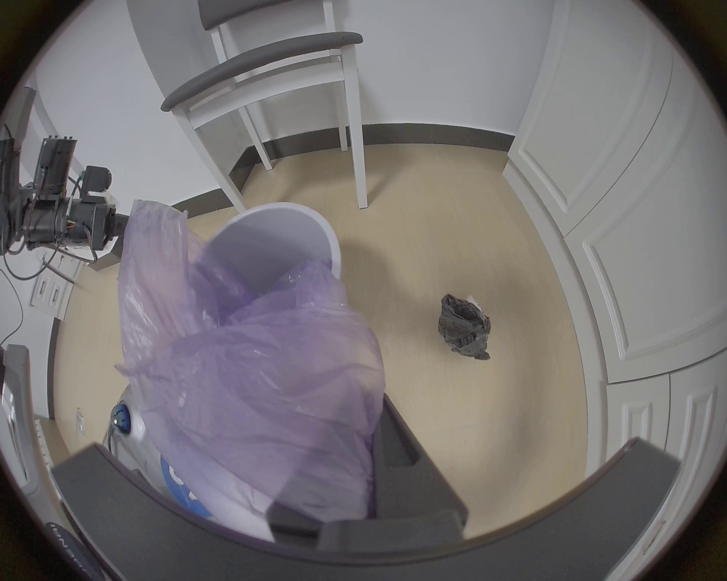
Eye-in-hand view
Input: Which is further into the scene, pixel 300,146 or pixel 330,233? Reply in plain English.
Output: Of the two, pixel 300,146 and pixel 330,233, the farther is pixel 300,146.
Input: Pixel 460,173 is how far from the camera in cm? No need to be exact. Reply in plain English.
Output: The depth of pixel 460,173 is 62 cm.
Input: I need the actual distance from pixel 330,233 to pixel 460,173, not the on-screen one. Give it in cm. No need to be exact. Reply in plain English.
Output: A string stretched from pixel 330,233 to pixel 460,173 would measure 68 cm.
